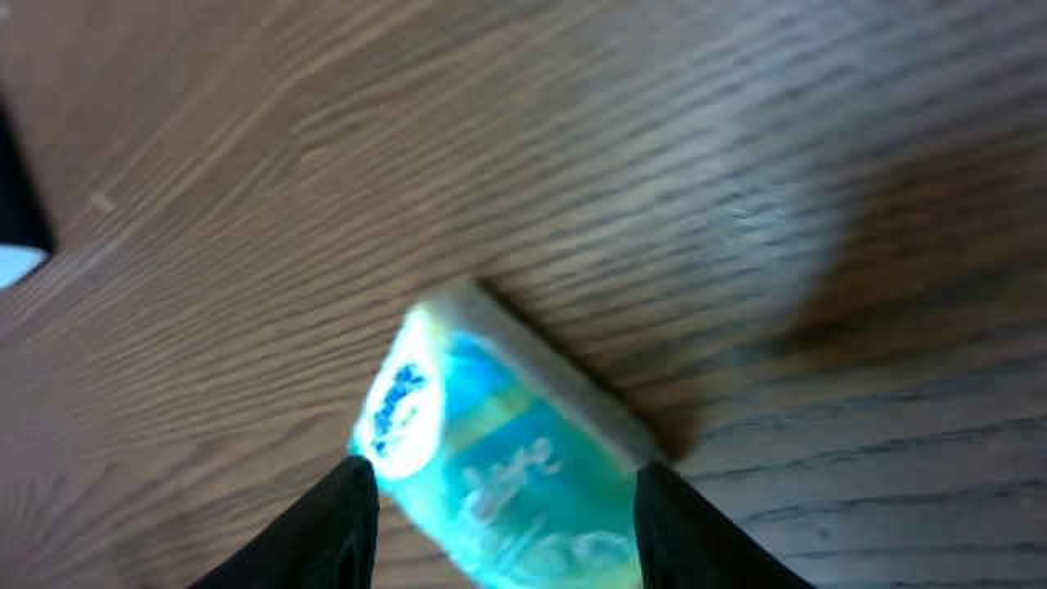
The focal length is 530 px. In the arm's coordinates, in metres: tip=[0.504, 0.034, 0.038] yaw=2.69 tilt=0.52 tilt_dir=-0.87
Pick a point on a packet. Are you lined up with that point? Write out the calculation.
Packet: pixel (489, 450)
Where the gripper would land: (554, 447)
Error right in the picture: about -0.013 m
Error up in the picture: about -0.002 m
Picture right, in the arm's axes = (cos(yaw), sin(yaw)) = (cos(2.69), sin(2.69)) = (-0.900, 0.436)
Picture up, in the arm's axes = (-sin(yaw), cos(yaw)) = (-0.436, -0.900)
Move = error right * picture right + error up * picture up = -0.013 * (-0.900, 0.436) + (-0.002) * (-0.436, -0.900) = (0.013, -0.004) m
Target = tip + move = (0.504, 0.034) + (0.013, -0.004) = (0.517, 0.030) m
Distance to move = sqrt(0.013^2 + (-0.004)^2) = 0.014 m
Lined up (within 0.02 m)? 0.014 < 0.02, so yes
